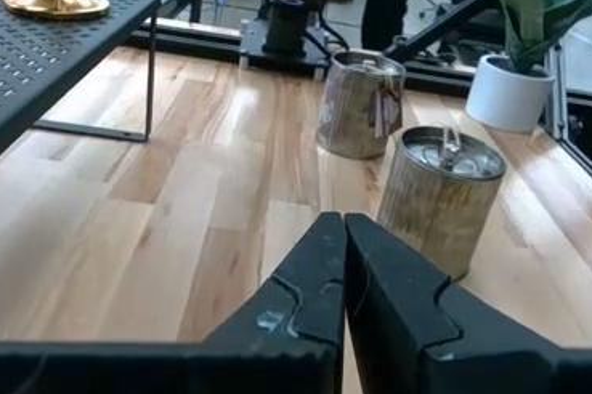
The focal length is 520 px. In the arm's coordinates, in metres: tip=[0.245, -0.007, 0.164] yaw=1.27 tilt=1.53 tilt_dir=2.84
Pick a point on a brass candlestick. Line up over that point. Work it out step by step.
Brass candlestick: at (55, 2)
Spot straight below the gripper: below the image
Error right in the image ≈ -0.174 m
Error up in the image ≈ 0.264 m
Image right, in the arm's axes = (cos(yaw), sin(yaw)) = (cos(1.27), sin(1.27)) = (0.296, 0.955)
Image up, in the arm's axes = (-sin(yaw), cos(yaw)) = (-0.955, 0.296)
Move = error right × image right + error up × image up = -0.174 × (0.296, 0.955) + 0.264 × (-0.955, 0.296) = (-0.304, -0.088) m
Goal = tip + move = (0.245, -0.007) + (-0.304, -0.088) = (-0.059, -0.095) m
Distance to move = √((-0.304)² + (-0.088)²) = 0.316 m
Lined up before moving (within 0.02 m)? 0.316 ≥ 0.02, so no
